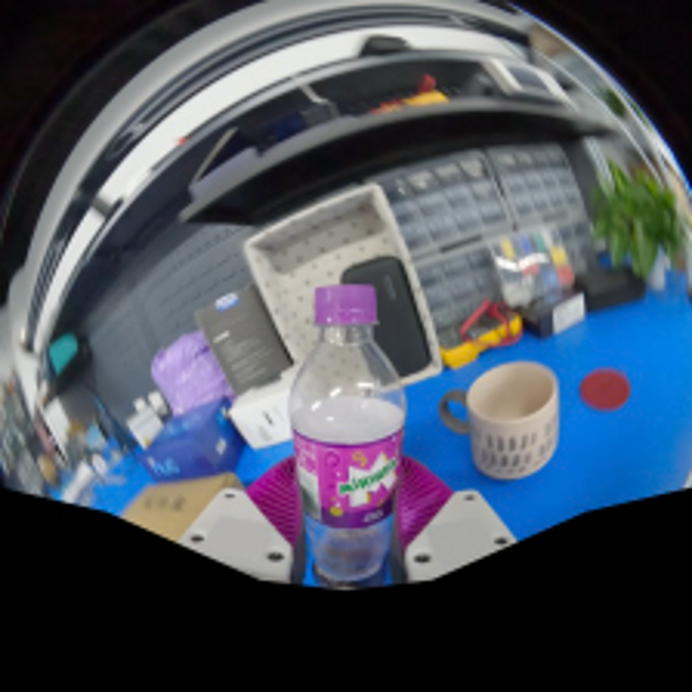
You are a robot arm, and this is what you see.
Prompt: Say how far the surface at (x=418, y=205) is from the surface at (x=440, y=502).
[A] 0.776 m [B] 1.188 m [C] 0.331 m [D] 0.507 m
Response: [D]

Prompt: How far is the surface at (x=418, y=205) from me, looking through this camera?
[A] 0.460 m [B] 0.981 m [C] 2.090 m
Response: [A]

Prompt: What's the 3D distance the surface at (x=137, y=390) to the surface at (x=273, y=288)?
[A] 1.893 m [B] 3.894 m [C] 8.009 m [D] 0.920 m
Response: [D]

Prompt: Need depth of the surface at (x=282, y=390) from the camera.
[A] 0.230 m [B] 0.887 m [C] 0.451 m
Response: [C]

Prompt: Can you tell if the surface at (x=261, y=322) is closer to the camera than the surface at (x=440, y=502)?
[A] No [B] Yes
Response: [A]

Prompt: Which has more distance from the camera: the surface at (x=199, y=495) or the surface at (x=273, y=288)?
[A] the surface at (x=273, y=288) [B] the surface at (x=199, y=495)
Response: [A]

